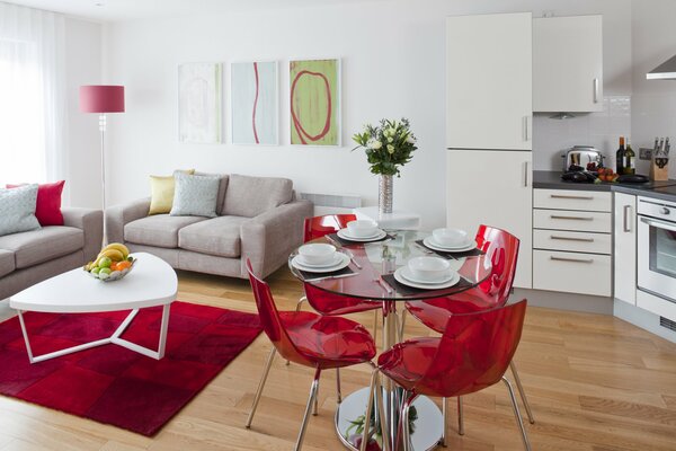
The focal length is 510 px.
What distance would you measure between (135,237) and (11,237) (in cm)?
99

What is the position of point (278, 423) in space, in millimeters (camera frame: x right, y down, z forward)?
(-290, 971, 2516)

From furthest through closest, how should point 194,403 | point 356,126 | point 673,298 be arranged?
point 356,126 > point 673,298 > point 194,403

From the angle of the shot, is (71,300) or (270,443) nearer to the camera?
(270,443)

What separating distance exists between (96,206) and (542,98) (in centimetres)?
504

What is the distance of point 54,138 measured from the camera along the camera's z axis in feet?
17.9

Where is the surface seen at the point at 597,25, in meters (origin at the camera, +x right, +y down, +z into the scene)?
(1.95, -1.50, 3.85)

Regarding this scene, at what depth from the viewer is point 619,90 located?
418 cm

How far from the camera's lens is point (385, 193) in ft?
13.1

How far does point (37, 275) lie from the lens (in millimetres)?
4031

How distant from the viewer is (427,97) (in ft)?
15.4

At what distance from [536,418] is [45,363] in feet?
9.13

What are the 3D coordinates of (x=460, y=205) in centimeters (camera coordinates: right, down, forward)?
(98, -16, 411)

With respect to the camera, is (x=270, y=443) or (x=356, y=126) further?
(x=356, y=126)

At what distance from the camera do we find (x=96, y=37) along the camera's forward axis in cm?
589

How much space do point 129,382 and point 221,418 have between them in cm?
67

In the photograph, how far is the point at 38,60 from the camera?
205 inches

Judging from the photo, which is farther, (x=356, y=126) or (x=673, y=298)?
(x=356, y=126)

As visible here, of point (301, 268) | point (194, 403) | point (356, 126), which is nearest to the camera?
point (301, 268)

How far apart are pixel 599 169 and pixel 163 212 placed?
401cm

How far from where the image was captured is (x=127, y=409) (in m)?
2.60

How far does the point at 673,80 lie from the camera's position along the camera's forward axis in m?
3.95

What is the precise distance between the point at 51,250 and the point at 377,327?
2679 millimetres
